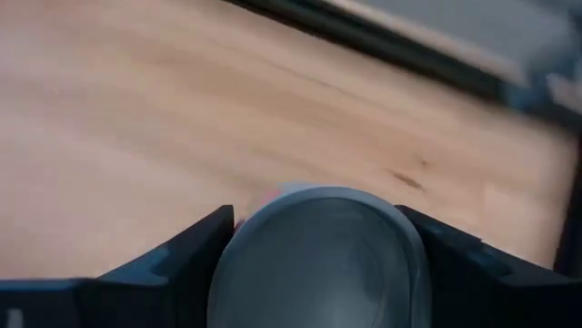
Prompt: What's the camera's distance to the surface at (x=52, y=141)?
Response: 21.8 cm.

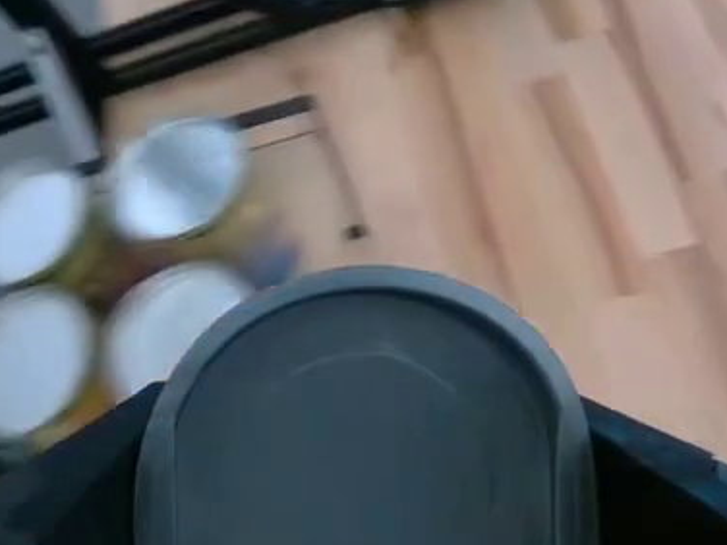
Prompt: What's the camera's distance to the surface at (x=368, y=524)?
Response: 9.1 cm.

